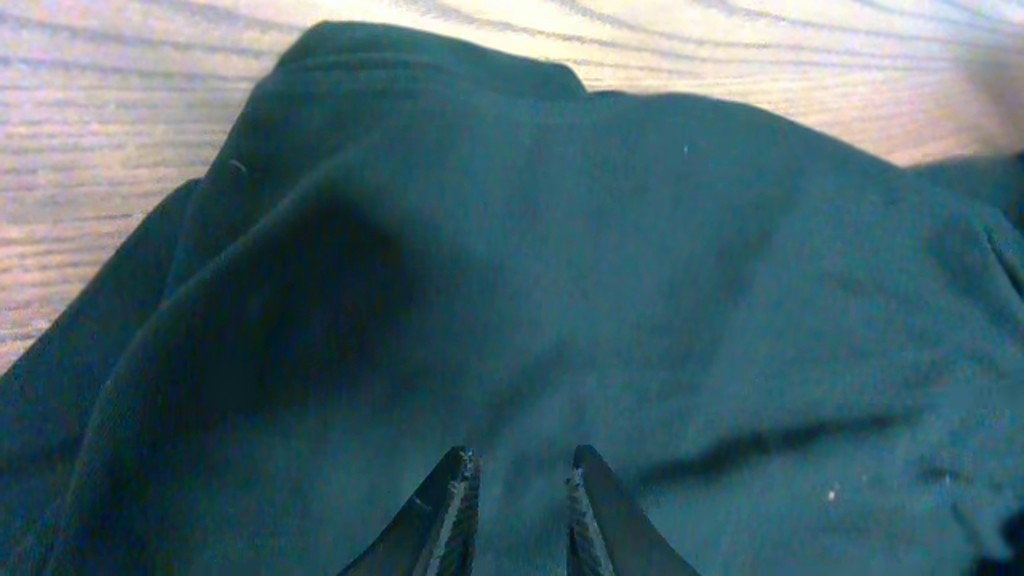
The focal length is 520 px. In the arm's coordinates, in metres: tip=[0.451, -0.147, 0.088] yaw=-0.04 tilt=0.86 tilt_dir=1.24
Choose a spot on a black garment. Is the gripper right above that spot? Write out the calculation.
Black garment: pixel (488, 258)
Where the gripper would land: (425, 476)
Offset right in the image ≈ 0.018 m
Offset up in the image ≈ 0.080 m
Image right, in the arm's axes = (cos(yaw), sin(yaw)) = (cos(-0.04), sin(-0.04)) = (0.999, -0.040)
Image up, in the arm's axes = (-sin(yaw), cos(yaw)) = (0.040, 0.999)
Move = offset right * image right + offset up * image up = 0.018 * (0.999, -0.040) + 0.080 * (0.040, 0.999) = (0.021, 0.079) m
New position = tip + move = (0.451, -0.147) + (0.021, 0.079) = (0.472, -0.068) m
Distance to move = sqrt(0.021^2 + 0.079^2) = 0.082 m
Lined up (within 0.02 m)? 0.082 >= 0.02, so no
